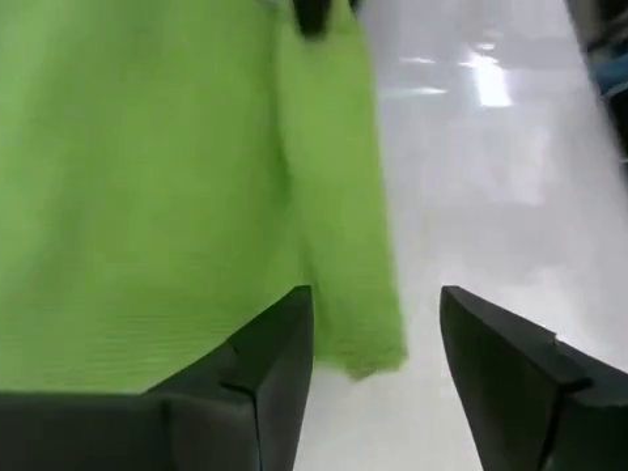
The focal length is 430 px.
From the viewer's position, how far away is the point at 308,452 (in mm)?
135

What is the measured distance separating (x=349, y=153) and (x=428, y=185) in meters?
0.043

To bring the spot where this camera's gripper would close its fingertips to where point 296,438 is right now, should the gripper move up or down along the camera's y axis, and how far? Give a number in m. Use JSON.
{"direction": "down", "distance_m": 0.022}

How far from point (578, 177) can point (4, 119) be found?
241 millimetres

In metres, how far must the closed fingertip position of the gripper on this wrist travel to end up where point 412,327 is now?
0.056

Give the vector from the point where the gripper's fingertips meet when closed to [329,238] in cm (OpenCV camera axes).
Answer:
(-1.2, -1.9, 3.5)

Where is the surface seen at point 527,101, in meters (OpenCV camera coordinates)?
(0.108, -0.068, 0.207)

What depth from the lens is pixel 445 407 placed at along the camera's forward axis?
0.514 feet

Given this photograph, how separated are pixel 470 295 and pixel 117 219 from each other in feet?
0.334

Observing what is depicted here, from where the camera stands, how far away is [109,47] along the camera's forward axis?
0.138 meters

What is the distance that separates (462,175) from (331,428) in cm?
11.6

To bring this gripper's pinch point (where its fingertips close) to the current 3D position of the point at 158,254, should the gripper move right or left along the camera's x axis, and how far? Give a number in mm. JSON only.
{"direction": "left", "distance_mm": 63}

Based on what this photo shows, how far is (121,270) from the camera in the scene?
0.414 feet

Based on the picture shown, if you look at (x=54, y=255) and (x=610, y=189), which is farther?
(x=610, y=189)

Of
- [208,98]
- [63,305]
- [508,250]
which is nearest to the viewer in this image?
[63,305]

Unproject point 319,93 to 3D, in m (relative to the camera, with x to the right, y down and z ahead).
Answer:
(0.002, -0.051, 0.152)

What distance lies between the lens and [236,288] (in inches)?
5.40

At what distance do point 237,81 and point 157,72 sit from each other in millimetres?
26

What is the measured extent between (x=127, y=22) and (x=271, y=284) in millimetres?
98

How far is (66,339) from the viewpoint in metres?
0.118

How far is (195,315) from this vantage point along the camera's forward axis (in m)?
0.131

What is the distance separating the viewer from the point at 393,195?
16.6 centimetres

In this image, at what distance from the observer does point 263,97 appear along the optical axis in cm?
15.3

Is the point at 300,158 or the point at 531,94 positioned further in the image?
the point at 531,94

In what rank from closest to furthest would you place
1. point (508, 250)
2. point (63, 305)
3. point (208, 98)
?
point (63, 305) < point (208, 98) < point (508, 250)

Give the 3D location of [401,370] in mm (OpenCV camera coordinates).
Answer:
(32, 50, 153)

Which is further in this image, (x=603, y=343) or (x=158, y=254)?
(x=603, y=343)
